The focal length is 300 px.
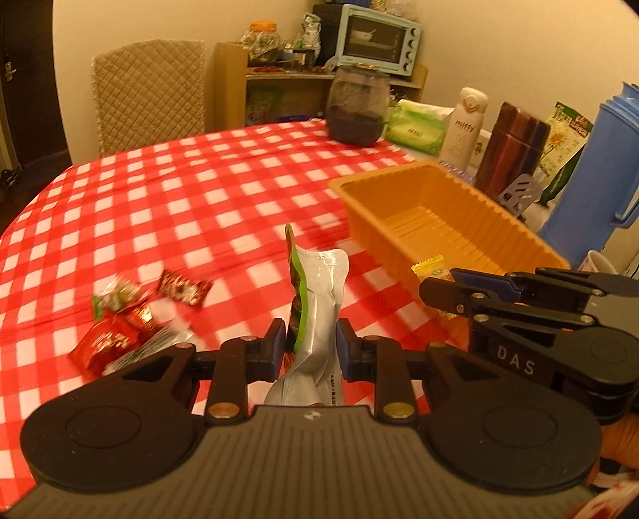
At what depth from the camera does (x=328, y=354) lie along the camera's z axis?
135 millimetres

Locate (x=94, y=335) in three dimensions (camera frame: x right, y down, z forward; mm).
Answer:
(-178, 68, 190)

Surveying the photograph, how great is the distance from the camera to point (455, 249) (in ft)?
1.22

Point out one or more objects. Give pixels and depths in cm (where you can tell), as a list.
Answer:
- blue jug (595, 175)
- red checked tablecloth (199, 208): 37.2 cm
- brown flask (507, 147): 43.5 cm
- green tissue pack (415, 127): 60.8 cm
- white bottle (465, 119): 48.5 cm
- quilted chair (147, 92): 84.0 cm

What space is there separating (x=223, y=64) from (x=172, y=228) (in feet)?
3.21

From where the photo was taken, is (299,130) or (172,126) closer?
(299,130)

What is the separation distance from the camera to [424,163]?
409mm

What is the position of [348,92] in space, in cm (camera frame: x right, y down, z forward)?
(7.2, -30.5, 50.9)

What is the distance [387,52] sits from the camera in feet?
3.68

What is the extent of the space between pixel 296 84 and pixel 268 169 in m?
1.12

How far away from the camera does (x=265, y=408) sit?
6.1cm

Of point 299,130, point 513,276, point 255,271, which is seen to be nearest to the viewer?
point 513,276

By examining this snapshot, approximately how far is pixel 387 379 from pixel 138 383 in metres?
0.07

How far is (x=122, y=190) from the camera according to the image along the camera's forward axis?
376 millimetres

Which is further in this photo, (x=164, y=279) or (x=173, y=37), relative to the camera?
(x=173, y=37)

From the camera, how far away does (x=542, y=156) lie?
1.752 feet

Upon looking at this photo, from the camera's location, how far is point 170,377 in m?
0.07

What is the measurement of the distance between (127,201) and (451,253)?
17.82 inches
